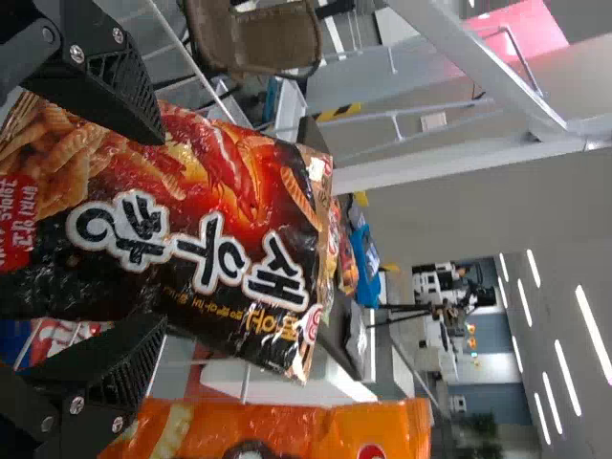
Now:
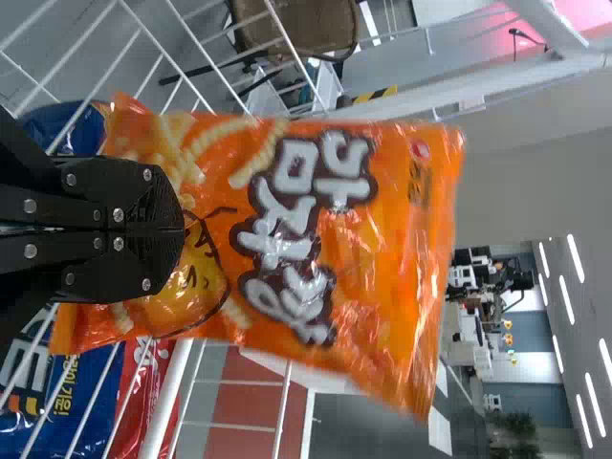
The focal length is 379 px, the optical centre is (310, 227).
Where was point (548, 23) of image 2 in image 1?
[526, 107]
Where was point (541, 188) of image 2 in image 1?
[501, 206]
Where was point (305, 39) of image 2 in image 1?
[266, 58]
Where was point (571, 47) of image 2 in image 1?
[550, 130]
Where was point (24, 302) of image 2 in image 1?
on the gripper
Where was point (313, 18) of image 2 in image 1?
[275, 34]
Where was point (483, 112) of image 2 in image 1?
[445, 131]
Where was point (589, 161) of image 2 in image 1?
[545, 180]
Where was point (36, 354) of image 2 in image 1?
out of view
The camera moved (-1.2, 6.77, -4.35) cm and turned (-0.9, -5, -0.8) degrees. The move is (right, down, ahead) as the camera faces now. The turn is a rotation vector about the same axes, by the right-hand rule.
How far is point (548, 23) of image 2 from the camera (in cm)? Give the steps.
In image 1: (526, 107)
Lens distortion: small
With the camera's turn undone = (526, 107) rotated by (0.9, 5, 0.8) degrees = (575, 97)
Shift in y = 97 - 23 = 74 px
Pixels from centre = 97 - 227 = -130 px
Depth = (focal length * move down - pixels from centre * move ahead) / shift = (379 * 6.77 - (-130) * (-4.35)) / 74 = (2565.83 - 565.5) / 74 = 2000.33 / 74 = 27.0 cm
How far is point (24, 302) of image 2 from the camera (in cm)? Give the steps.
In image 1: it moves with the camera, so can't triangulate
Depth by eye ≈ 9.6 cm
